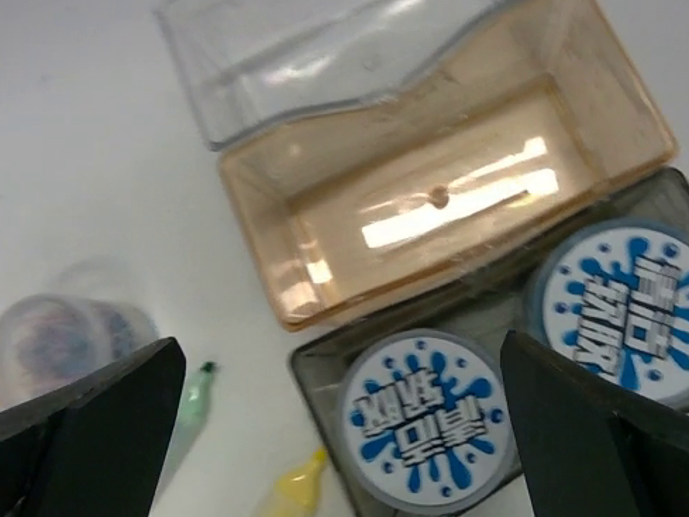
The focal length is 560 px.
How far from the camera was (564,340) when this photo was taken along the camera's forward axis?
18.4 cm

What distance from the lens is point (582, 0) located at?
0.211 metres

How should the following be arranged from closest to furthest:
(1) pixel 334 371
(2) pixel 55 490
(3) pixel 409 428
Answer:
1. (2) pixel 55 490
2. (3) pixel 409 428
3. (1) pixel 334 371

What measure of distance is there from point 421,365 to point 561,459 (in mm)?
90

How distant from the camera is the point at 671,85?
10.28 inches

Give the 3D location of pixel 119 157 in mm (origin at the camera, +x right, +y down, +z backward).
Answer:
(-128, -57, -320)

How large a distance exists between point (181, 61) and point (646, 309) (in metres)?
0.272

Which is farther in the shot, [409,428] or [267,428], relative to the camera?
[267,428]

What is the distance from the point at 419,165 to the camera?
0.919ft

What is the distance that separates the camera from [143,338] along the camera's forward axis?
0.284 metres

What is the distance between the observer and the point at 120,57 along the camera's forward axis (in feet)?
1.085

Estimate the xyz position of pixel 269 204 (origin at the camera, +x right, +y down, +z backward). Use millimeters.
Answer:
(-35, -25, -264)

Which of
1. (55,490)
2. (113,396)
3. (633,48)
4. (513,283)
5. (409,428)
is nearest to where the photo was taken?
(55,490)

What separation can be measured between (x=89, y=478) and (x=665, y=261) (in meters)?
0.177

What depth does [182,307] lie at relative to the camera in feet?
0.972

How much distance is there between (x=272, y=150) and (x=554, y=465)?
17.7cm

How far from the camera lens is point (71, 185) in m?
0.324

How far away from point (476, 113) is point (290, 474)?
197mm

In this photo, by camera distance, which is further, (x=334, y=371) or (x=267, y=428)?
(x=267, y=428)

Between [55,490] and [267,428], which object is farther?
[267,428]

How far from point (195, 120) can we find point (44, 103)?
3.95 inches

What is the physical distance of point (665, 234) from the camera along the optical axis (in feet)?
0.599

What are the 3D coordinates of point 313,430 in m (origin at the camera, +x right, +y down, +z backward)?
(-0.015, 0.084, -0.270)
